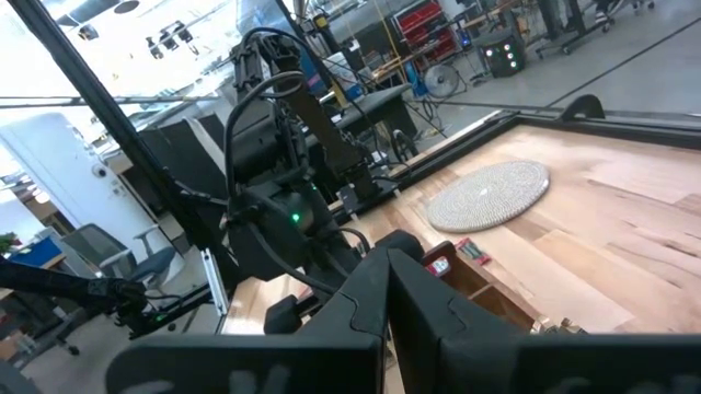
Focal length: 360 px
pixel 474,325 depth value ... 2.4 in
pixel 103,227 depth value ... 136.9 in
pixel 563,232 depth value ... 16.3 in
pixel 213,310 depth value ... 29.3 in
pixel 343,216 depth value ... 31.1 in
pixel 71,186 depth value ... 133.8 in
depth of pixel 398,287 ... 3.4 in
